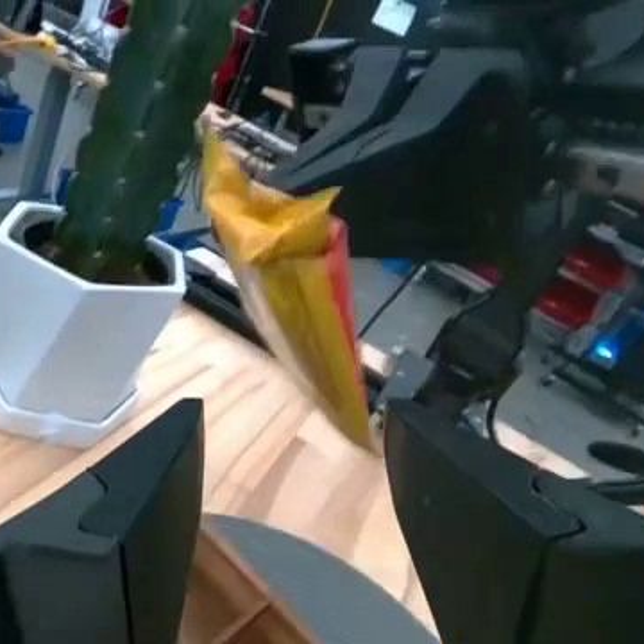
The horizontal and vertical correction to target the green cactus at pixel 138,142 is 0.08 m left and 0.04 m up.
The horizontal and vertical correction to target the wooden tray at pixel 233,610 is 0.02 m left and 0.22 m down.
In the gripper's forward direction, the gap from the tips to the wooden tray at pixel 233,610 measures 0.16 m.
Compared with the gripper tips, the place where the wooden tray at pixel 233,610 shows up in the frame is lower.
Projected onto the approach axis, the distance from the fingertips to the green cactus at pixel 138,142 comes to 0.27 m.
